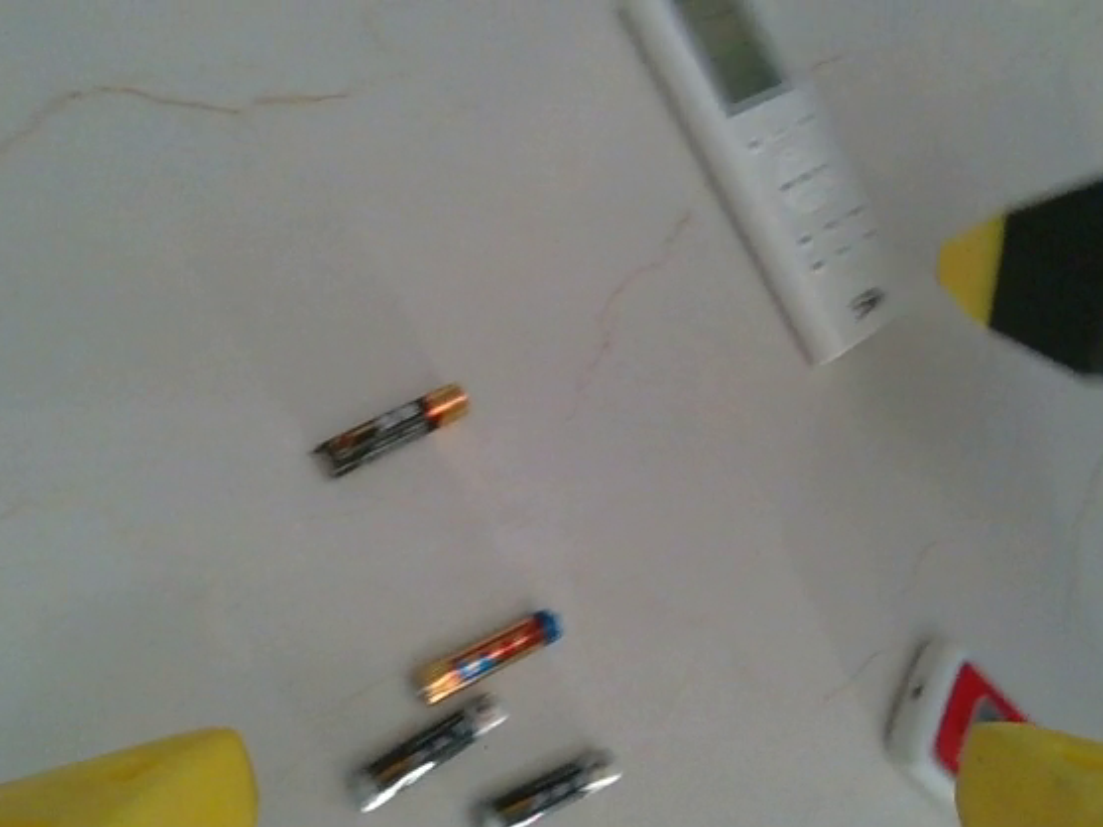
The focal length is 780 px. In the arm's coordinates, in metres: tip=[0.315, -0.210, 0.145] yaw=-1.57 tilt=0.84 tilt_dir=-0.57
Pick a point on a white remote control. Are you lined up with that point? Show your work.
White remote control: at (760, 129)
Where the gripper would land if lowered straight down: (350, 710)
Offset right in the image ≈ 0.144 m
Offset up in the image ≈ 0.215 m
Image right, in the arm's axes = (cos(yaw), sin(yaw)) = (cos(-1.57), sin(-1.57)) = (0.001, -1.000)
Image up, in the arm's axes = (-sin(yaw), cos(yaw)) = (1.000, 0.001)
Move = offset right × image right + offset up × image up = 0.144 × (0.001, -1.000) + 0.215 × (1.000, 0.001) = (0.215, -0.144) m
New position = tip + move = (0.315, -0.210) + (0.215, -0.144) = (0.530, -0.354) m
Distance to move = √(0.215² + (-0.144)²) = 0.259 m
Lined up (within 0.02 m)? 0.259 ≥ 0.02, so no
